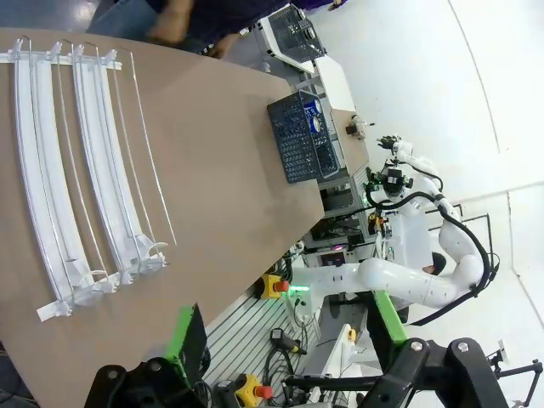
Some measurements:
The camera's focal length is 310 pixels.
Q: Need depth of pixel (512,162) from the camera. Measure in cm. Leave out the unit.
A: 325.5
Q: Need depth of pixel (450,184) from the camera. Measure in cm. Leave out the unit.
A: 379.7
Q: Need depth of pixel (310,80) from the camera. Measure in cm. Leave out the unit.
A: 254.7
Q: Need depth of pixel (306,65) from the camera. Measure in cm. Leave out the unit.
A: 152.4
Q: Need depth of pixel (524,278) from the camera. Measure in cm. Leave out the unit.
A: 319.2
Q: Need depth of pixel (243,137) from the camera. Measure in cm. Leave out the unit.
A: 82.6
